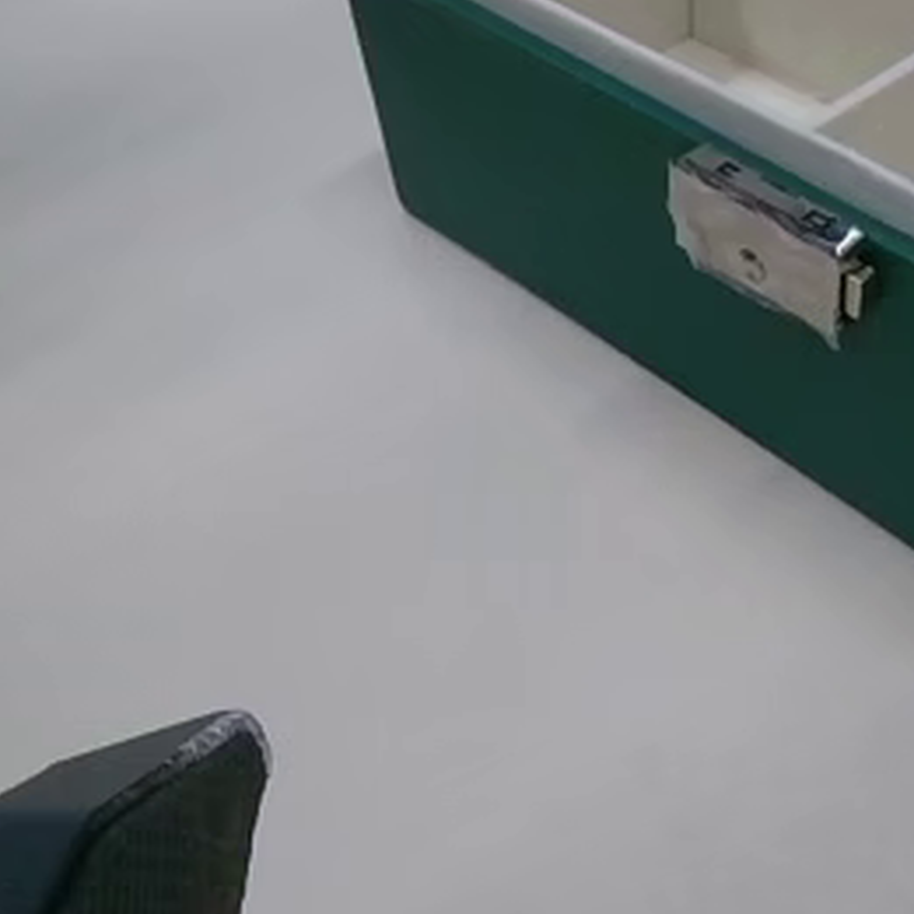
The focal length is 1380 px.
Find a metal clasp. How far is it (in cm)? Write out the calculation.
Position in the image: (751, 232)
Endpoints: (739, 287), (794, 193)
Span in the image = sqrt((794 - 739)**2 + (287 - 193)**2) = 109 px
Actual span ~ 1.7 cm
Depth = focal length * actual span / span in the image = 1380 * 1.7 / 109 = 21.5 cm
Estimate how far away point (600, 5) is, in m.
0.292
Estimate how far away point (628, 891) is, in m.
0.193
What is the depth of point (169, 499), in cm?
24.6
